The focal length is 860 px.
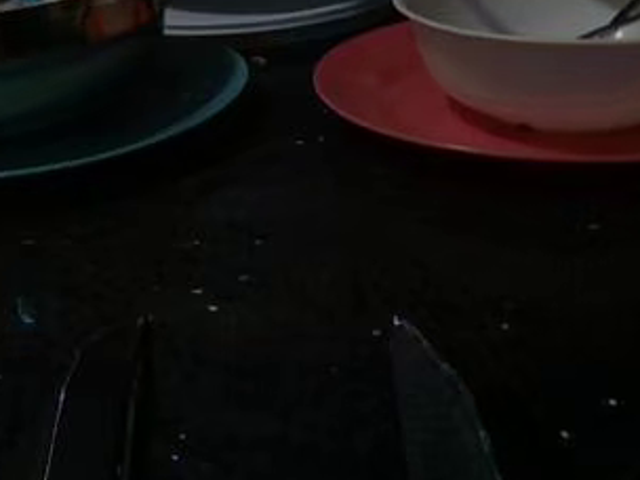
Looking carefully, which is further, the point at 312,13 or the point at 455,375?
the point at 312,13

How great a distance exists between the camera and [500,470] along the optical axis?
8.1cm

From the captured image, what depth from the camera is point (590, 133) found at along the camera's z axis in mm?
365

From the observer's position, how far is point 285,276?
0.295 metres

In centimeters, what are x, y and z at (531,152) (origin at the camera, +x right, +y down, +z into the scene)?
(8.5, -3.6, 36.2)

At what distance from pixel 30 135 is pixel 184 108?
3.03 inches

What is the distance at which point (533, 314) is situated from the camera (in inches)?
10.69

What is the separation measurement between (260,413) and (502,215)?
5.50 inches

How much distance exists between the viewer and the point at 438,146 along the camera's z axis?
0.347 m

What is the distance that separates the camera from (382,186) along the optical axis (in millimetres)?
356

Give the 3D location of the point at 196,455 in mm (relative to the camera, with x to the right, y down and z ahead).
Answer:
(-32, 55, 217)

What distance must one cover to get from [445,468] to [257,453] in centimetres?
13.3

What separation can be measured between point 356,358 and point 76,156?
19.7 cm

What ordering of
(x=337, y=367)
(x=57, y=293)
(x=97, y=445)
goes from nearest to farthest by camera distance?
1. (x=97, y=445)
2. (x=337, y=367)
3. (x=57, y=293)

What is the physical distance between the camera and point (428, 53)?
37.8 cm

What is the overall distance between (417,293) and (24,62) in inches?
7.89

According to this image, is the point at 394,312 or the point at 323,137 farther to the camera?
the point at 323,137

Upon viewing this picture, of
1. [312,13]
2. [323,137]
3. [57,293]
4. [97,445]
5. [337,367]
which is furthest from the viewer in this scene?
[312,13]

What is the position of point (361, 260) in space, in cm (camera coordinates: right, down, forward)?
(1.3, 0.7, 30.3)

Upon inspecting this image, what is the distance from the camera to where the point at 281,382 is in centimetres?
24.3

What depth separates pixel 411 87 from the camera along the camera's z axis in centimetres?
44.2

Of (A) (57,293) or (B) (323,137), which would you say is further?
(B) (323,137)

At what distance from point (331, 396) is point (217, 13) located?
0.371 meters
